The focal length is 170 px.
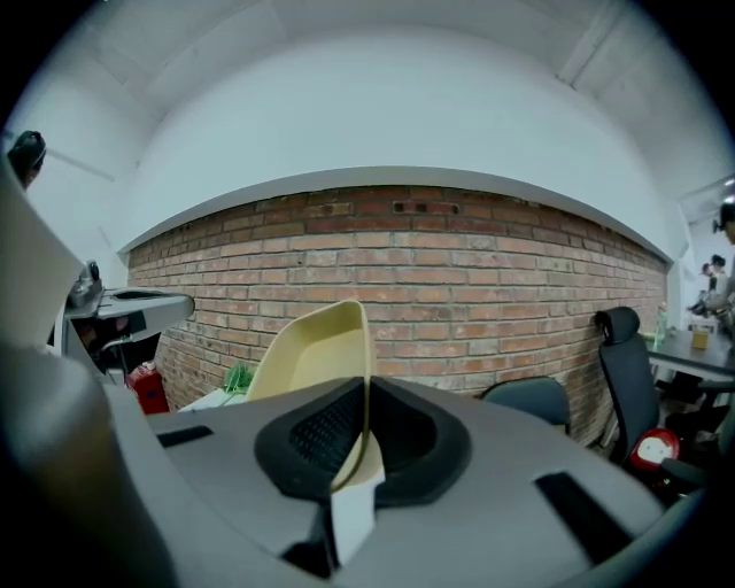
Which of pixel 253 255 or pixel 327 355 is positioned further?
pixel 253 255

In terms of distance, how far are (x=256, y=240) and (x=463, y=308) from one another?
2.502 feet

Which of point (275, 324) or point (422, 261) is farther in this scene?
point (275, 324)

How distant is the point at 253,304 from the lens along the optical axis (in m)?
0.571

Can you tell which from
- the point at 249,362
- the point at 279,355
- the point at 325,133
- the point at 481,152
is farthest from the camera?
the point at 249,362

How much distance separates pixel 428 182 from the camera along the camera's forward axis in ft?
1.500

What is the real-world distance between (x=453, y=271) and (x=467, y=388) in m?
0.393

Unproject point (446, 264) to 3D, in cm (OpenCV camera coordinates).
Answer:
(24.6, -8.5, 50.9)

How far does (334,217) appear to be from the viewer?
0.548 meters

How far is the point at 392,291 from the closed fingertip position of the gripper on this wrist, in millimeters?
428

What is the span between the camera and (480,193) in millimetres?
497

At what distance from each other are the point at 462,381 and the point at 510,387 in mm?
169

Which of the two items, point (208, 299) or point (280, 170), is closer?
point (280, 170)

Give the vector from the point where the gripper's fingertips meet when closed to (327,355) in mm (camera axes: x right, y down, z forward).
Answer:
(-35, 16, 72)

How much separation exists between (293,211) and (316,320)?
535 mm

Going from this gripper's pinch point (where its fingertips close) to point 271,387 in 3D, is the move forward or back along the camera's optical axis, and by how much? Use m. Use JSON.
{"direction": "forward", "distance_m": 0.043}

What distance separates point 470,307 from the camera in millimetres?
497

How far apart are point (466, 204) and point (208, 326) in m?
1.127

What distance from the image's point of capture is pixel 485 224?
497mm

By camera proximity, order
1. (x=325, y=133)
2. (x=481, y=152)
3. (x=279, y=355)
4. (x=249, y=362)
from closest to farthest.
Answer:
(x=279, y=355)
(x=481, y=152)
(x=325, y=133)
(x=249, y=362)

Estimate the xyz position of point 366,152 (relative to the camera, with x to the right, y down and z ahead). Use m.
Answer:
(0.000, -0.386, 0.403)

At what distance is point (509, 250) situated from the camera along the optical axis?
0.486 meters

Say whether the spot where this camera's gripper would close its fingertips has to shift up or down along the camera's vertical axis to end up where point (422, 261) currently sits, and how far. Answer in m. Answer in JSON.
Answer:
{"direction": "up", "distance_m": 0.148}

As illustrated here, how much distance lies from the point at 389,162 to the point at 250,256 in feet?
1.877

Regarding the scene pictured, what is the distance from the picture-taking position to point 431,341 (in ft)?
1.665

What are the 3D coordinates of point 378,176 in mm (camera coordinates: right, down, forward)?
(33, -334, 446)

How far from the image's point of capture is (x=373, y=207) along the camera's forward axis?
53.5 centimetres
